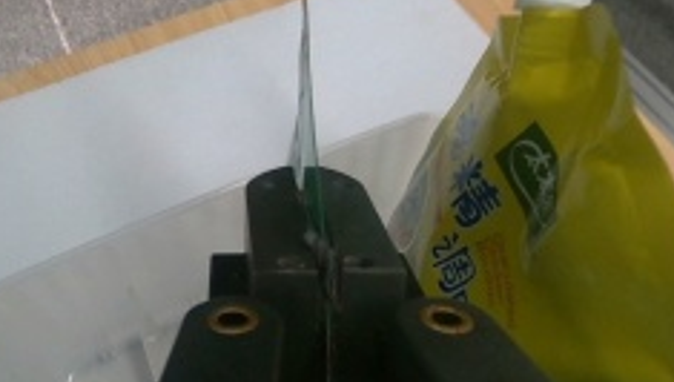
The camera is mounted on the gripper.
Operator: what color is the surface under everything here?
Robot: white with a wood-tone edge
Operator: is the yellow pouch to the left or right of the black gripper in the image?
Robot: right
Operator: Determine whether point (44, 50) or point (32, 93) is closer to the camera.
Robot: point (32, 93)
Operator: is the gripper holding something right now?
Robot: yes, something thin and flat
